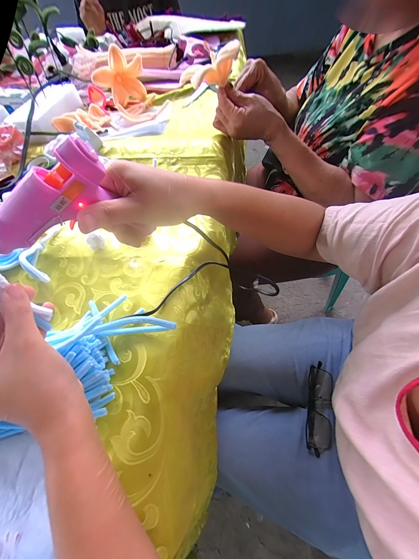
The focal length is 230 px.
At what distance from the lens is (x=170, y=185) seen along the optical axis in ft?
0.640

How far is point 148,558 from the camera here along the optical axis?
0.174 meters

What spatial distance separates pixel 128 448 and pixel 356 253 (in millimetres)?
322

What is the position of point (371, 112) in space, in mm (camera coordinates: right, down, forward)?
(291, -299, 418)

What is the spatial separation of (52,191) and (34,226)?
0.103ft

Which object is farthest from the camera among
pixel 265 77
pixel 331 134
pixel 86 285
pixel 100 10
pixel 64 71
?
pixel 100 10

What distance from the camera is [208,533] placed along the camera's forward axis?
2.390 feet

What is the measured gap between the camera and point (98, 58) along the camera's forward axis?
0.645 metres

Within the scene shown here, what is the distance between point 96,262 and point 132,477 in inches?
9.93

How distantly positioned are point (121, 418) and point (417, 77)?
0.616 metres

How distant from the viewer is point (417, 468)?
0.191m

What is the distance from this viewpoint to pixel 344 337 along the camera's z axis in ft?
1.524

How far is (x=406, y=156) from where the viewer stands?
396 mm

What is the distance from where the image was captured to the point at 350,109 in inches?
17.60

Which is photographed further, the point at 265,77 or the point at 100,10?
the point at 100,10

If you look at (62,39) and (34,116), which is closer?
(34,116)

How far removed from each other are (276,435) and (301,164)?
497 millimetres

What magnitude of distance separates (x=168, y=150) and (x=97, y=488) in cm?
49.1

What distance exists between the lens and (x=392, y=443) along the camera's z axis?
21.6cm

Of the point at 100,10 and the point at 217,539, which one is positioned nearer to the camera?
the point at 217,539

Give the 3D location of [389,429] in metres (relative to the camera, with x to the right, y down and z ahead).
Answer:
(0.172, 0.144, 0.224)

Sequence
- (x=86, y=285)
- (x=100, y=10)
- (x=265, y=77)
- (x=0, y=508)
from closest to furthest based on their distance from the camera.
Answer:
(x=0, y=508), (x=86, y=285), (x=265, y=77), (x=100, y=10)

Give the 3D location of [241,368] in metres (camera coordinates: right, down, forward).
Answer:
(0.064, 0.178, 0.465)
